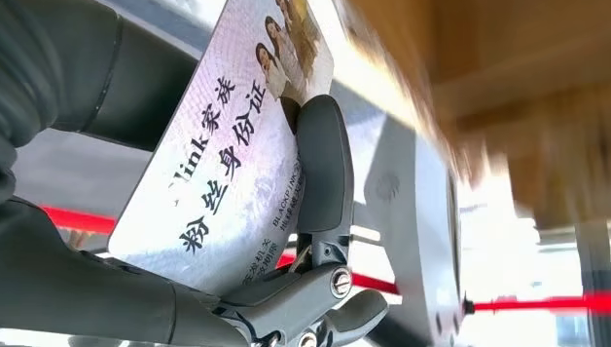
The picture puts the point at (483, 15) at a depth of 13.7 centimeters.
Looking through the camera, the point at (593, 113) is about 12.7 centimeters away.
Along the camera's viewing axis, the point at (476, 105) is 14.3 centimeters out.
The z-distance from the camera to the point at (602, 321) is 304.7 centimeters.
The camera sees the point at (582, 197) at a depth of 11.4 centimeters.
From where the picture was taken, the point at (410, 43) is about 13.7 centimeters away.
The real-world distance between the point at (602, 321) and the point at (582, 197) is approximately 380.3 centimeters.
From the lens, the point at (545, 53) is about 11.9 centimeters away.
